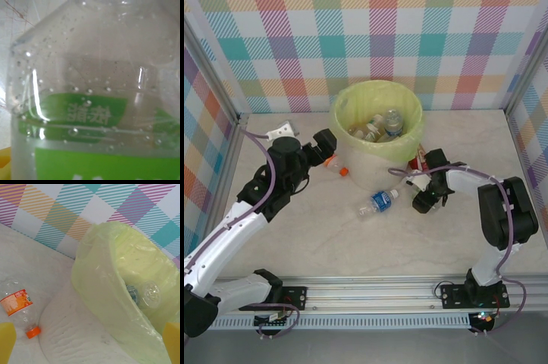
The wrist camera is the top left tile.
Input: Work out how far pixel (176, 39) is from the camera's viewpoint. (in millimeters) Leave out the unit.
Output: 80
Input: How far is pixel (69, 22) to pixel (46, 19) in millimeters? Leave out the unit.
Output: 12
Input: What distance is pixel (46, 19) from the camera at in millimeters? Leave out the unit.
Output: 79
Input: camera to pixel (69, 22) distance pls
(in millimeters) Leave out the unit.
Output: 80
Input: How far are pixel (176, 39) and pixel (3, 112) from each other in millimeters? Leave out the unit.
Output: 109
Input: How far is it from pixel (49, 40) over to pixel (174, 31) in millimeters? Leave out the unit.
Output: 69
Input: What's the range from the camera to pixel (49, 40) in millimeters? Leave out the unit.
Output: 81
